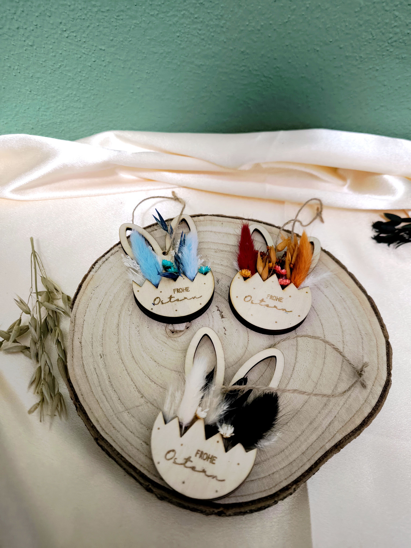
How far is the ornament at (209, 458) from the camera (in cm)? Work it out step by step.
Edge pixels: (216, 333), (168, 484)
Real size ~ 10.8 cm
Size in pixels = sqrt((216 - 168)**2 + (484 - 333)**2) = 158 px
Focal length ~ 380 px
Distance = focal length * real size / size in pixels = 380 * 10.8 / 158 = 26.0 cm
